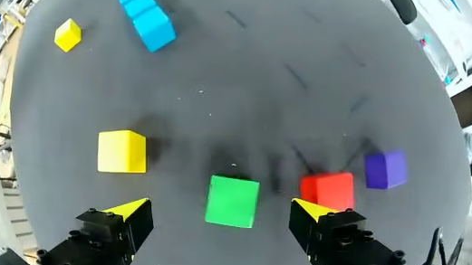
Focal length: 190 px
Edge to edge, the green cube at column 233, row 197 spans 1.2 in.
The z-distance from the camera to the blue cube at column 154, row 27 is 5.7 in.
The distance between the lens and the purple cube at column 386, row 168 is 4.4 in.
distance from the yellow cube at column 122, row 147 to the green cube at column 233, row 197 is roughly 3.3 in
